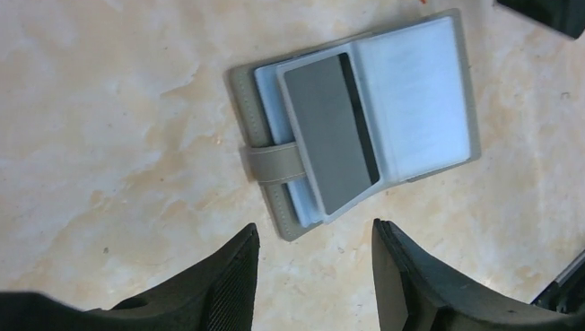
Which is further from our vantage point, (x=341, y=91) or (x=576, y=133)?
(x=576, y=133)

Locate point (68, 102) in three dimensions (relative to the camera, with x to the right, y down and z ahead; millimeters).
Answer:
(-98, -27, 178)

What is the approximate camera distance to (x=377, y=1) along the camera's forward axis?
257mm

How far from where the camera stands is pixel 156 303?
2.93 inches

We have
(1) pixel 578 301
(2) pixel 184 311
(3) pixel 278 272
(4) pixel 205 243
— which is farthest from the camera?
(1) pixel 578 301

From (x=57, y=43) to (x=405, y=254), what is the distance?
0.548ft

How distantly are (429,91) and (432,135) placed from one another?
1.16 inches

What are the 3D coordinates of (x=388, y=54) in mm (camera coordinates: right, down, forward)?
(60, -69, 240)

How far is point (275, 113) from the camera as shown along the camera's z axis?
0.697 feet

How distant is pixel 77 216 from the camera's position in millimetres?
183

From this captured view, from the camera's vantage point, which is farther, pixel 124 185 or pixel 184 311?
pixel 124 185

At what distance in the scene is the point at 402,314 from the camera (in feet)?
0.319

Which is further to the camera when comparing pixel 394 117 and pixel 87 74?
pixel 394 117

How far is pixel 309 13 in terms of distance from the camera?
0.233 metres

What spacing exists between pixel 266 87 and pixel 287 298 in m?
0.129

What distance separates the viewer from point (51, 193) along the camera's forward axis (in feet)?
0.582

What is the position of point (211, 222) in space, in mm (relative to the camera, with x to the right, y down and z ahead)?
(-44, 31, 213)

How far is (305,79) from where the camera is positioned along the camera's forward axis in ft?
0.709

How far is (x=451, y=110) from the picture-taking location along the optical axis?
25.0 cm

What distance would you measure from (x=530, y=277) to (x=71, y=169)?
1.389ft

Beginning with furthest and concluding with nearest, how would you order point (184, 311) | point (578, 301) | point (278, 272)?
1. point (578, 301)
2. point (278, 272)
3. point (184, 311)

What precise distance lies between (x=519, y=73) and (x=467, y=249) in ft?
0.557

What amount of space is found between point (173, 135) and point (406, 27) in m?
0.154
